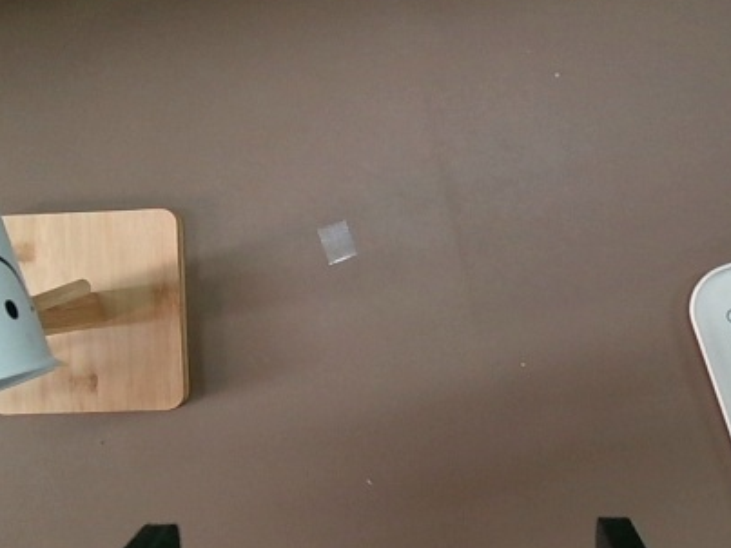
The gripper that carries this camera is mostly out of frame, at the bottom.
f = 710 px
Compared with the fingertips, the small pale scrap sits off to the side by 71 millimetres left.
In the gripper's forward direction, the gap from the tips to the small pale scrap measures 403 millimetres.
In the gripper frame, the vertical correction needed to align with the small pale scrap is 52 millimetres up.
